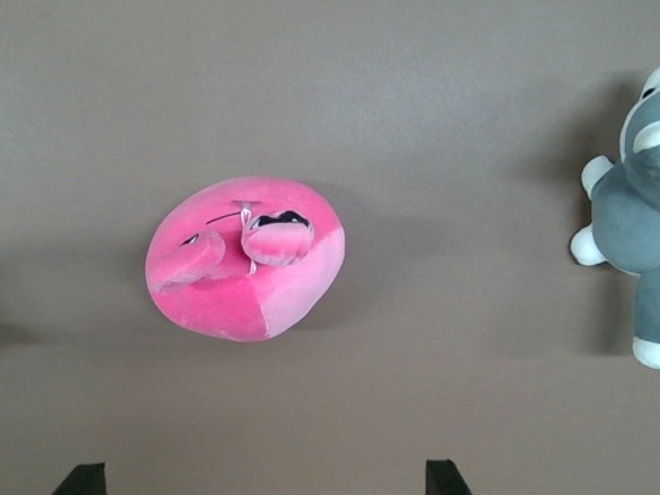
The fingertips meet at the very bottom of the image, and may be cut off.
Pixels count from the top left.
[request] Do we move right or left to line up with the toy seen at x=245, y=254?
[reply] Left.
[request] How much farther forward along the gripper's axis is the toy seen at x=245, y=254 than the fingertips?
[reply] 26.7 centimeters.
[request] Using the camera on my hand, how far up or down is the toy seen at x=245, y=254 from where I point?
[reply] 4.5 centimeters up.
